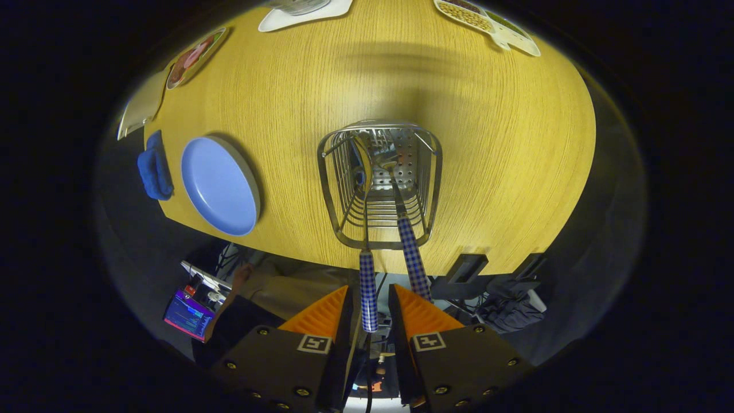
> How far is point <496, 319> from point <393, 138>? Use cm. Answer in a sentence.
It comes to 84.9 cm.
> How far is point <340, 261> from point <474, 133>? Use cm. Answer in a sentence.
It comes to 31.1 cm.
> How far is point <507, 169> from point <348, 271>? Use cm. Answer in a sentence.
It comes to 36.3 cm.
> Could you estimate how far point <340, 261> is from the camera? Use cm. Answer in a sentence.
It's about 33.0 cm away.
